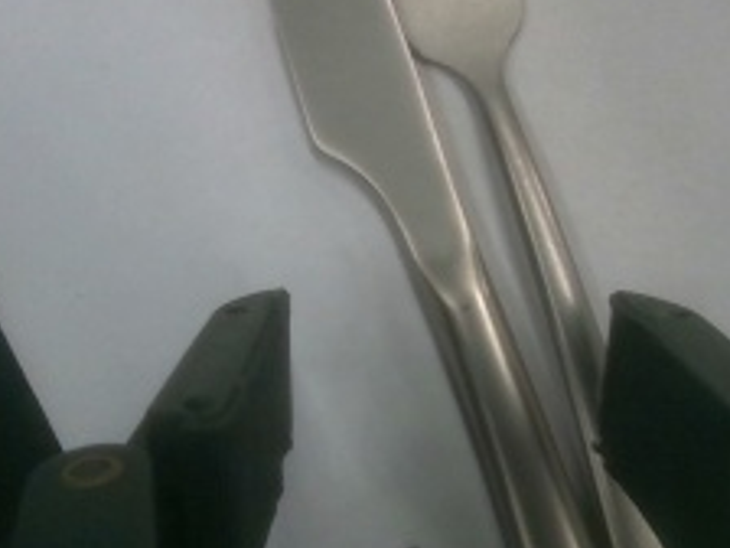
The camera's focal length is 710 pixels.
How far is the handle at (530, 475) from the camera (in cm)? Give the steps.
Physical span ≈ 1.2 cm
Endpoints: (490, 491), (557, 466)
Span in the image = √((557 − 490)² + (491 − 466)²) = 72 px
Distance from the camera = focal length × physical span ÷ span in the image = 710 × 1.2 ÷ 72 = 11.8 cm
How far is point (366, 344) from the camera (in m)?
0.13
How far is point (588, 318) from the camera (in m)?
0.12
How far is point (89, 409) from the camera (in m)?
0.13
